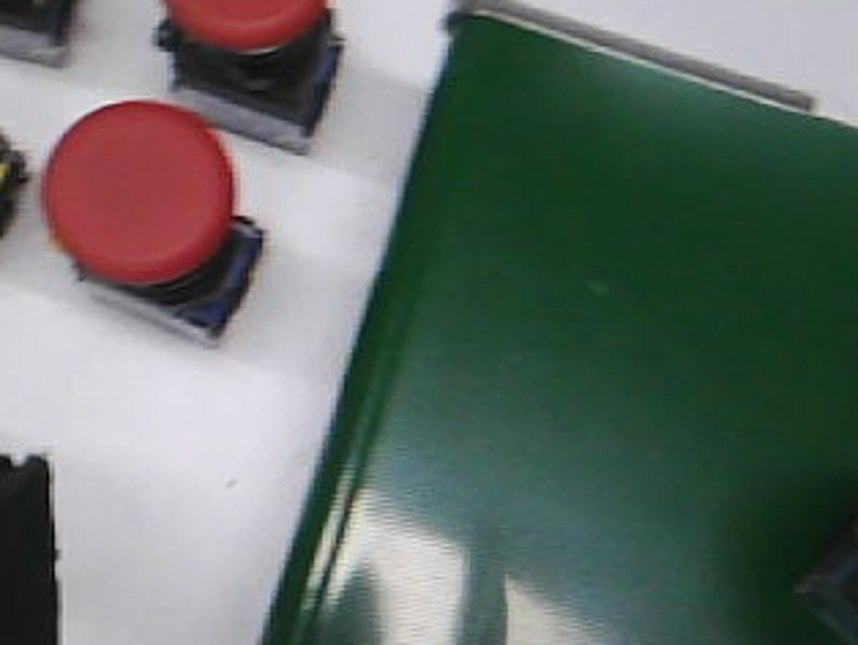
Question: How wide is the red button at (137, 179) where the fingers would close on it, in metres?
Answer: ~0.036 metres

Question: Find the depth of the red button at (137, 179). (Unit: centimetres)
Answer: ~26.1 centimetres

